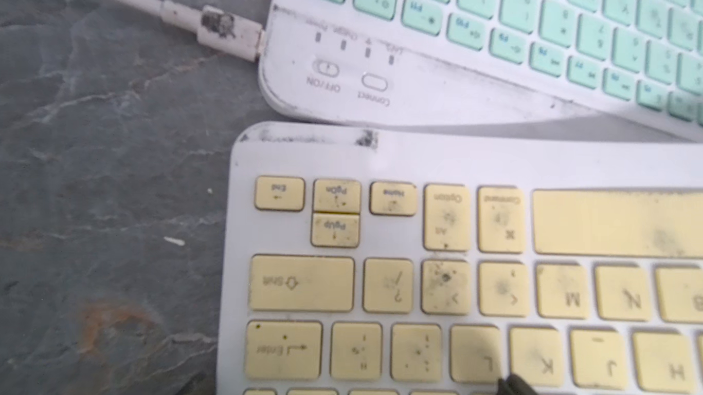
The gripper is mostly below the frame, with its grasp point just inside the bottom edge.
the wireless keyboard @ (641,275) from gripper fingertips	9 cm
